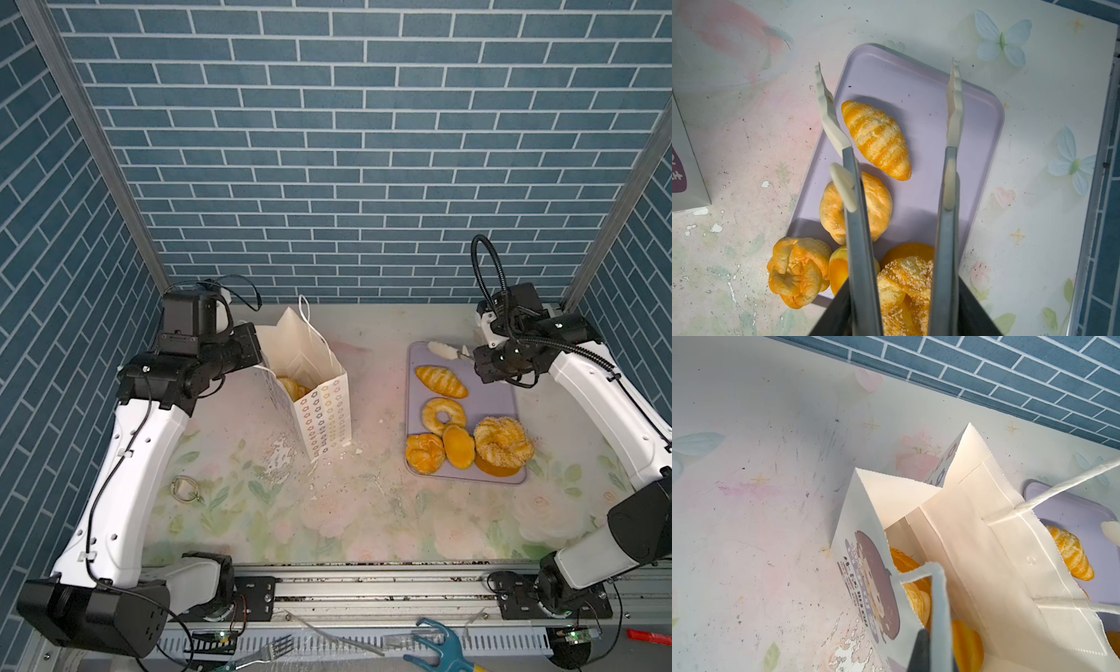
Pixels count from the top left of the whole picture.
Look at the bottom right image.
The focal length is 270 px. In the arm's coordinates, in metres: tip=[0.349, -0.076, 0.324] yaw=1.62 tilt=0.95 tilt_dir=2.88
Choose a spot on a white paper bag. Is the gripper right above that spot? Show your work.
White paper bag: pixel (995, 555)
Going straight down, the gripper lands at: (836, 619)
Gap right in the image ≈ 0.120 m
Gap up in the image ≈ 0.052 m
Image right, in the arm's axes = (cos(yaw), sin(yaw)) = (cos(1.62), sin(1.62)) = (-0.049, 0.999)
Image up, in the arm's axes = (-sin(yaw), cos(yaw)) = (-0.999, -0.049)
Move = gap right × image right + gap up × image up = 0.120 × (-0.049, 0.999) + 0.052 × (-0.999, -0.049) = (-0.058, 0.117) m
New position = tip + move = (0.349, -0.076) + (-0.058, 0.117) = (0.291, 0.041) m
Length of the move = √((-0.058)² + 0.117²) = 0.131 m
Lined up (within 0.02 m)? 0.131 ≥ 0.02, so no
